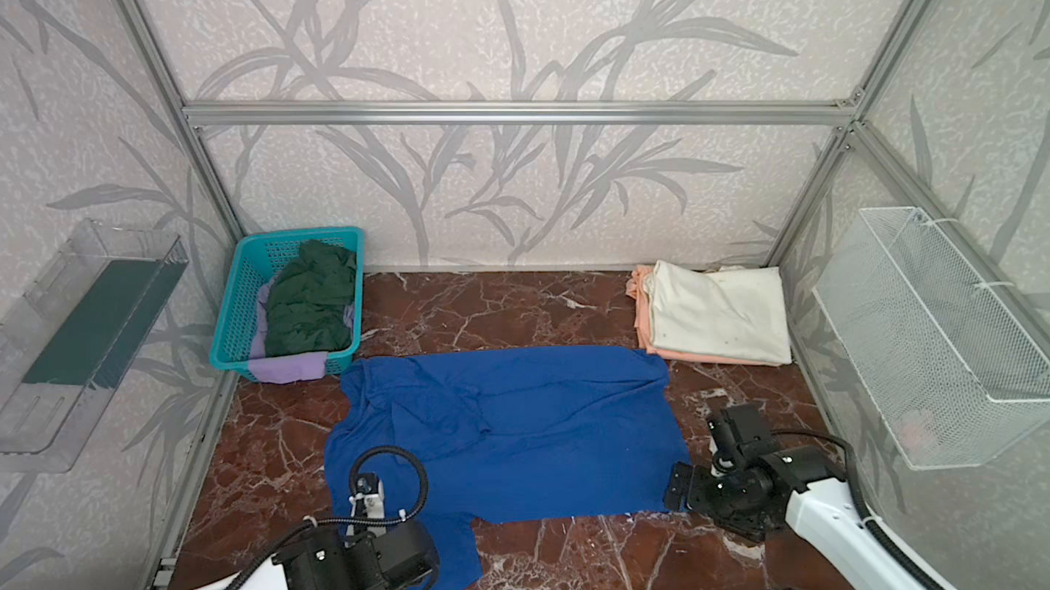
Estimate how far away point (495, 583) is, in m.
0.816
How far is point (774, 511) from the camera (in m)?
0.593
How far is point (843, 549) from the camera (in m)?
0.512
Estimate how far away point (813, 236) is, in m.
1.143
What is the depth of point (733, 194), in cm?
114.5
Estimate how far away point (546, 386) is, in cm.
103.7
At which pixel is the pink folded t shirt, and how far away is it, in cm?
(641, 279), 116.7 cm
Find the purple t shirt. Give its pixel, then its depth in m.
(281, 369), 0.945 m
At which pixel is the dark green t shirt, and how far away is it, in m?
(309, 300), 1.087 m
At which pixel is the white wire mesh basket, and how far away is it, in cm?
(943, 388), 78.9 cm
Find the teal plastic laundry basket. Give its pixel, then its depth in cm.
(255, 257), 117.7 cm
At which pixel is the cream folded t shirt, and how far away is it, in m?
(733, 315), 1.098 m
